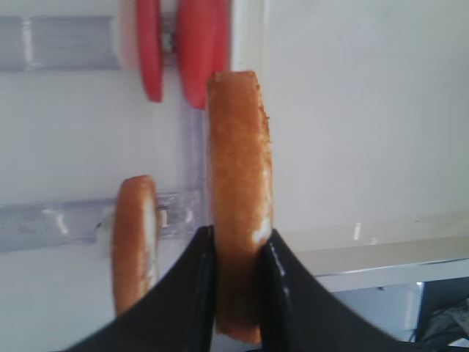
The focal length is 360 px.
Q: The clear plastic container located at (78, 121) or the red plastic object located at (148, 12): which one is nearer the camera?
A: The red plastic object
